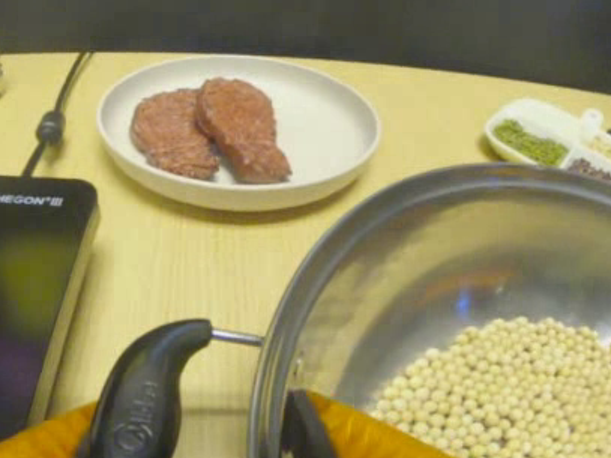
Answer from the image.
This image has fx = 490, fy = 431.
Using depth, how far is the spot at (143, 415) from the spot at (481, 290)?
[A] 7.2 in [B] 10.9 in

[A] 7.2 in

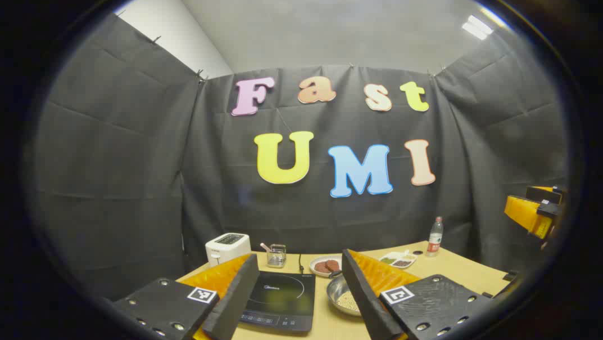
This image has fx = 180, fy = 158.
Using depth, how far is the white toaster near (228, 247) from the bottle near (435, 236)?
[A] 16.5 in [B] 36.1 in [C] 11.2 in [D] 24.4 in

[B] 36.1 in

